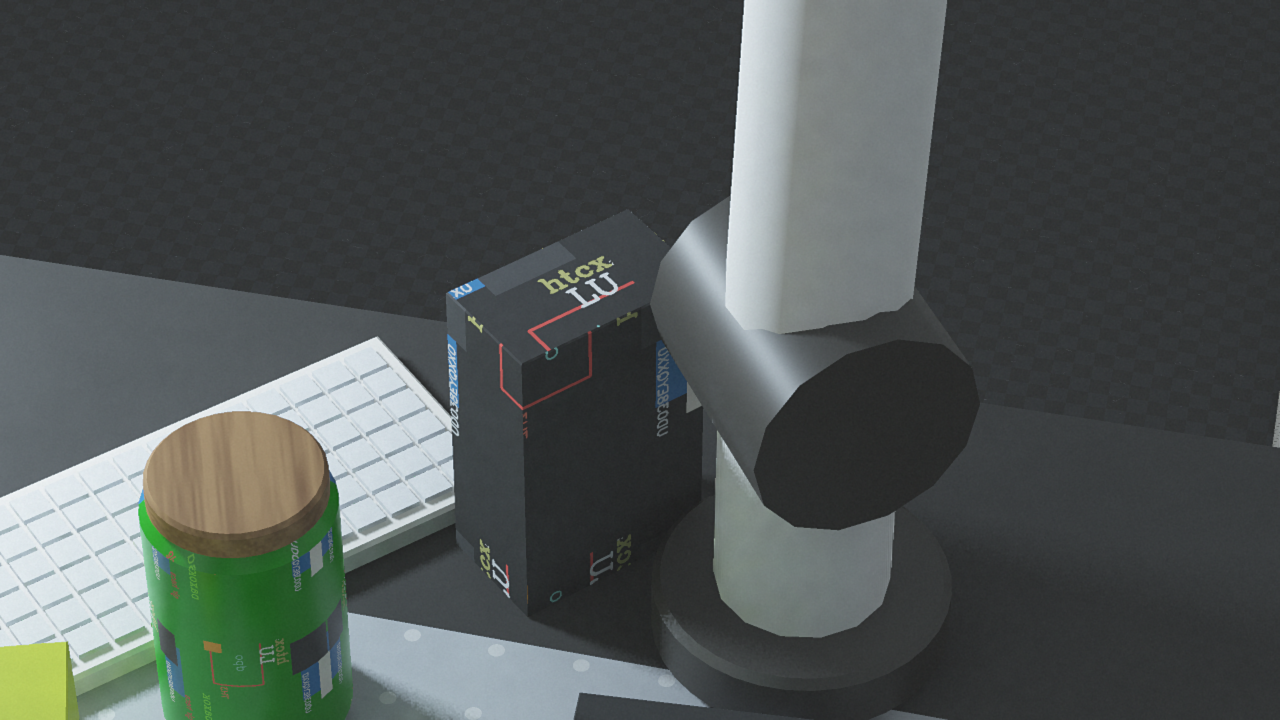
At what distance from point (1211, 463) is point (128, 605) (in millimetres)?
545

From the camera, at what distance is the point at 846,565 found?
1669mm

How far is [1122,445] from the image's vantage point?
1.843 metres

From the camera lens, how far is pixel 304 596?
1.614m

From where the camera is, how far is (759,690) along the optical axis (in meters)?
1.680

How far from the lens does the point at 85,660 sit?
171.1cm

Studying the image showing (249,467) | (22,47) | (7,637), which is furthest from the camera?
(22,47)

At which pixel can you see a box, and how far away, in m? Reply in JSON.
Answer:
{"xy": [568, 415], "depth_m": 1.682}

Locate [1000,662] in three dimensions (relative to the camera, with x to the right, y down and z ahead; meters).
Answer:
(0.172, 0.144, 1.732)

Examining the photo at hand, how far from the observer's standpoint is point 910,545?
174.0cm

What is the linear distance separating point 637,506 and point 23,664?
0.366 m

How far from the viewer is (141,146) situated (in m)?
3.468

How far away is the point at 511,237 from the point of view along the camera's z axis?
132.72 inches

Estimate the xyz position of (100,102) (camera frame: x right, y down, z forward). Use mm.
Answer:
(-522, -249, 3518)

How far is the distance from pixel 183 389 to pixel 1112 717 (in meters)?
0.509

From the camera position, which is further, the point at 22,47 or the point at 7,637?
the point at 22,47

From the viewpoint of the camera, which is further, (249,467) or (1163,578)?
(1163,578)

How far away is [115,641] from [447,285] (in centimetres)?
161.6
